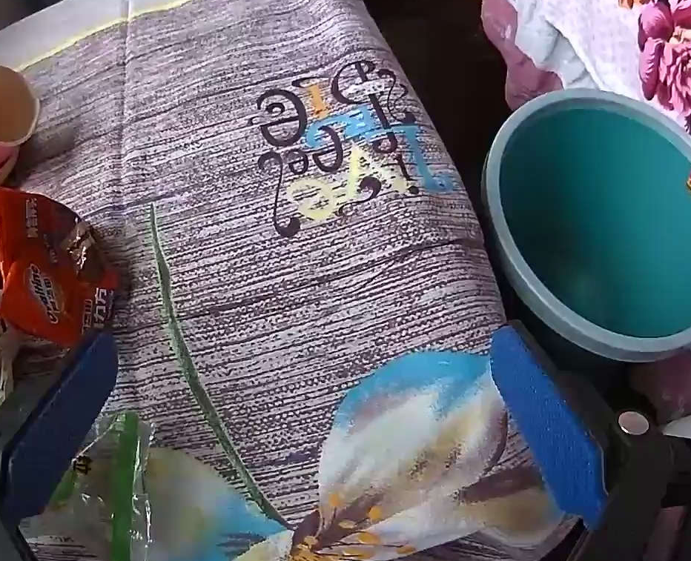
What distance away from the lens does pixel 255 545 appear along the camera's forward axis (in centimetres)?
17.9

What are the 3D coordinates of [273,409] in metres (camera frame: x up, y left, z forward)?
(-0.061, 0.032, 0.208)

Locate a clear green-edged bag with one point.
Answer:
(111, 488)

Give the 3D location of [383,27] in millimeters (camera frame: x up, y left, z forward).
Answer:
(665, -113, 1081)

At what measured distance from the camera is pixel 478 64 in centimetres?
100.9

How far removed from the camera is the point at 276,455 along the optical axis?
19.8 cm

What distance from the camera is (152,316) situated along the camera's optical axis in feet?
0.75

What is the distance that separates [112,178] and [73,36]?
244 millimetres

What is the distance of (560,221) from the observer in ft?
1.51

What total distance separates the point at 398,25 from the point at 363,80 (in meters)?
0.97

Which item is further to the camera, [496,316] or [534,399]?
[496,316]

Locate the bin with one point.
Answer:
(619, 228)

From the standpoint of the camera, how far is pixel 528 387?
96 mm

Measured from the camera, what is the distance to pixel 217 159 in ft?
0.90

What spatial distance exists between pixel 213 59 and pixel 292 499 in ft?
1.00

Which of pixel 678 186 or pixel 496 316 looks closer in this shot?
pixel 496 316

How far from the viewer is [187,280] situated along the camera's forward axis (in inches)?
9.40

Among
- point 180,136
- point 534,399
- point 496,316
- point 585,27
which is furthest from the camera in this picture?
point 585,27

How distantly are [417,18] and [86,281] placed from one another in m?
1.18
